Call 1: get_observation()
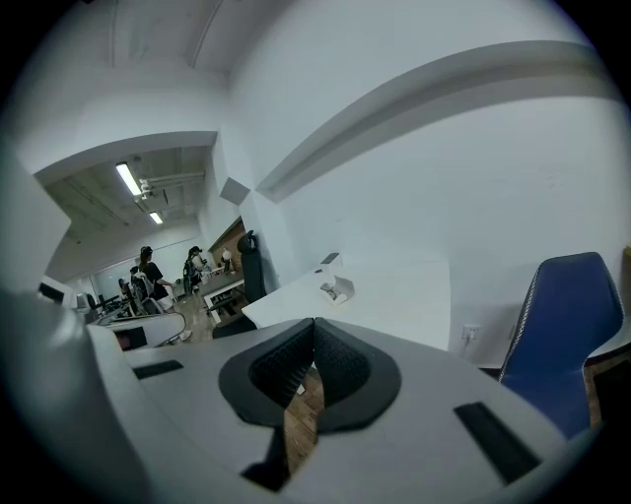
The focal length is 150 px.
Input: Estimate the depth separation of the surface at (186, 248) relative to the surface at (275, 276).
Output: The surface at (186, 248) is farther by 276.6 centimetres.
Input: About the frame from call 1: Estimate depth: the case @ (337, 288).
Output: The camera is 55.6 centimetres from the case @ (337, 288).
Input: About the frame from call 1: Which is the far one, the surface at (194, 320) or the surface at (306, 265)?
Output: The surface at (194, 320) is further.
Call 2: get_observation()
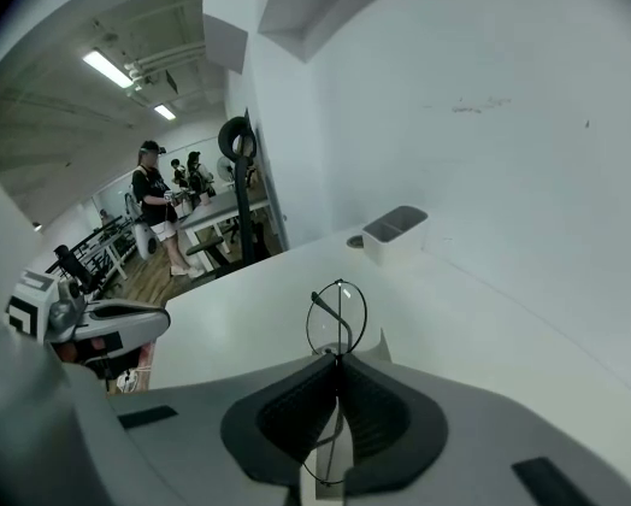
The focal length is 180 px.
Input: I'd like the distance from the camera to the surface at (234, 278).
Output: I'd say 40.4 centimetres.
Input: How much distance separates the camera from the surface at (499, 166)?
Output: It's roughly 16.0 centimetres from the lens.
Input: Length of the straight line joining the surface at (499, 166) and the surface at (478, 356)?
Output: Looks like 25.4 centimetres.
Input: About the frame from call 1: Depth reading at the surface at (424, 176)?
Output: Around 44.5 centimetres.
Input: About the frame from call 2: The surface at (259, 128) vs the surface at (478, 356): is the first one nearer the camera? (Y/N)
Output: N.
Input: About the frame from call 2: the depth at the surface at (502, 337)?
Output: 15.0 centimetres from the camera.
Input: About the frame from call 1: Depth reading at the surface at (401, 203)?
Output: Roughly 54.3 centimetres.
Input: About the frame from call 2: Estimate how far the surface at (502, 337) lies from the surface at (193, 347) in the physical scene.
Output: I'd say 47.8 centimetres.
